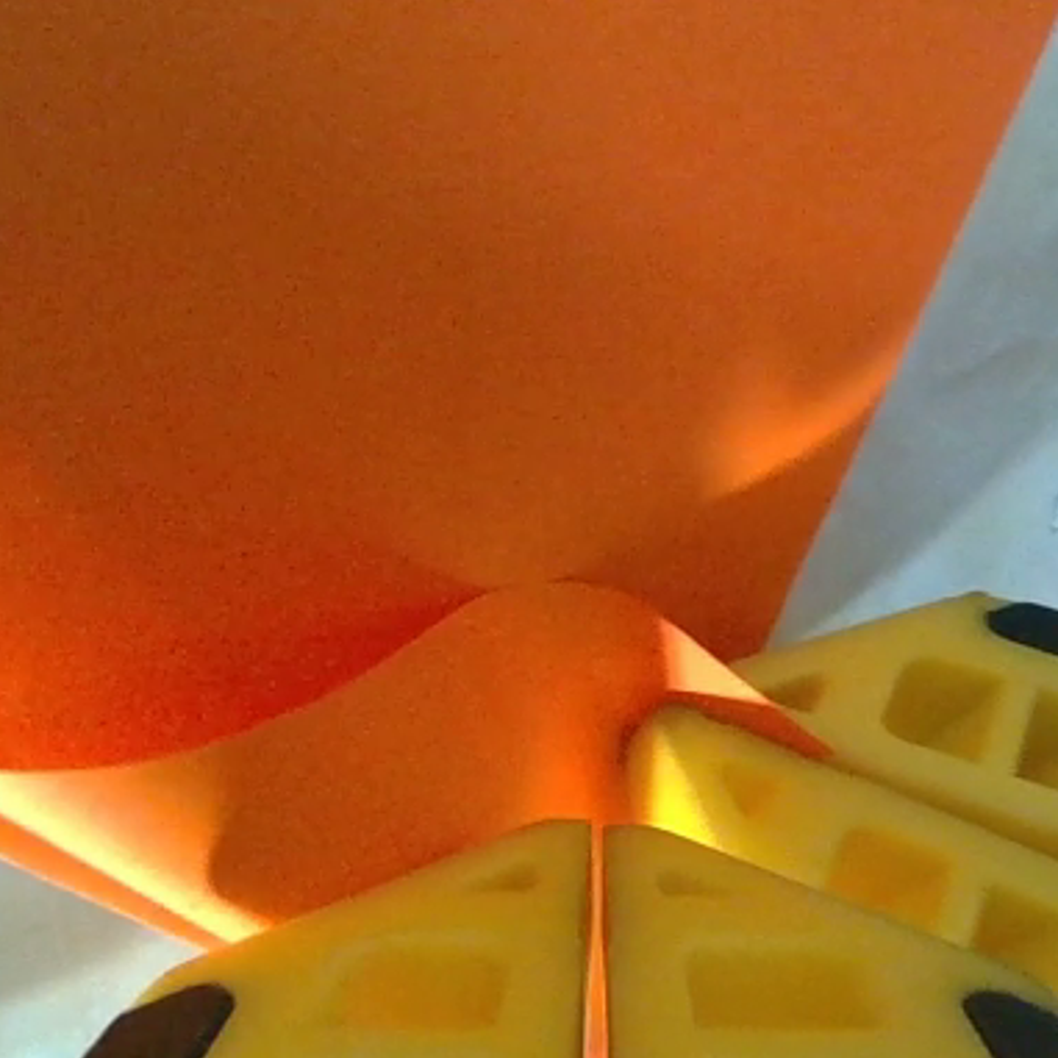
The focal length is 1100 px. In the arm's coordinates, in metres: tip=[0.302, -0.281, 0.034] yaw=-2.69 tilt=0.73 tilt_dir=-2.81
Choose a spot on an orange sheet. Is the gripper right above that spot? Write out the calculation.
Orange sheet: at (290, 231)
Where the gripper would land: (510, 794)
Offset right in the image ≈ -0.012 m
Offset up in the image ≈ 0.056 m
Image right, in the arm's axes = (cos(yaw), sin(yaw)) = (cos(-2.69), sin(-2.69)) = (-0.900, -0.436)
Image up, in the arm's axes = (-sin(yaw), cos(yaw)) = (0.436, -0.900)
Move = offset right · image right + offset up · image up = -0.012 · (-0.900, -0.436) + 0.056 · (0.436, -0.900) = (0.035, -0.045) m
New position = tip + move = (0.302, -0.281) + (0.035, -0.045) = (0.337, -0.326) m
Distance to move = √(0.035² + (-0.045)²) = 0.057 m
Lined up (within 0.02 m)? 0.057 ≥ 0.02, so no
